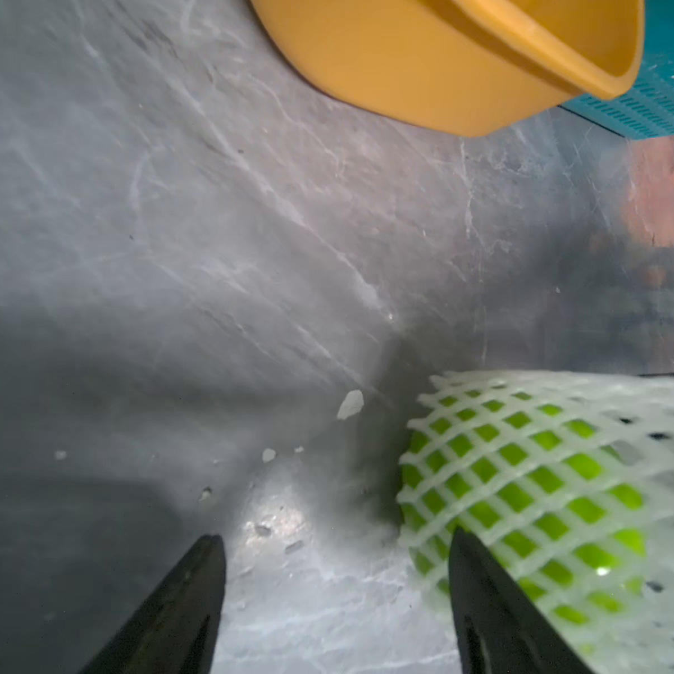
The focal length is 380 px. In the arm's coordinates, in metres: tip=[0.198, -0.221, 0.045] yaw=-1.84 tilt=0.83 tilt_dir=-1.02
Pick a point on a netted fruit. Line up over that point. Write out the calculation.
Netted fruit: pixel (552, 496)
Spot straight below the gripper: (281, 514)
Error right in the picture ≈ 0.057 m
Error up in the picture ≈ 0.009 m
Picture right, in the arm's axes = (cos(yaw), sin(yaw)) = (cos(-1.84), sin(-1.84)) = (-0.266, -0.964)
Picture up, in the arm's axes = (-sin(yaw), cos(yaw)) = (0.964, -0.266)
Move = error right × picture right + error up × picture up = 0.057 × (-0.266, -0.964) + 0.009 × (0.964, -0.266) = (-0.006, -0.057) m
Goal = tip + move = (0.198, -0.221) + (-0.006, -0.057) = (0.192, -0.278) m
Distance to move = √((-0.006)² + (-0.057)²) = 0.057 m
Lined up before moving (within 0.02 m)? 0.057 ≥ 0.02, so no
